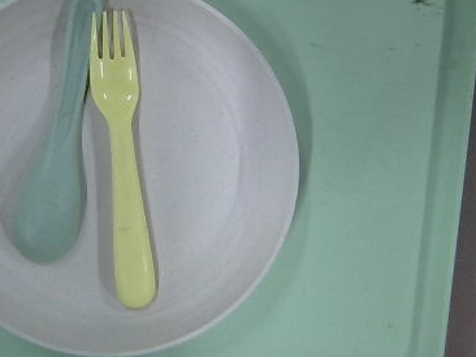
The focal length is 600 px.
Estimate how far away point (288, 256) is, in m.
0.345
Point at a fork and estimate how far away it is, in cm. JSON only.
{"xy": [113, 68], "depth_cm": 31.8}
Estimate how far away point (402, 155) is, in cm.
33.8
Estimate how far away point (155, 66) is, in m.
0.327
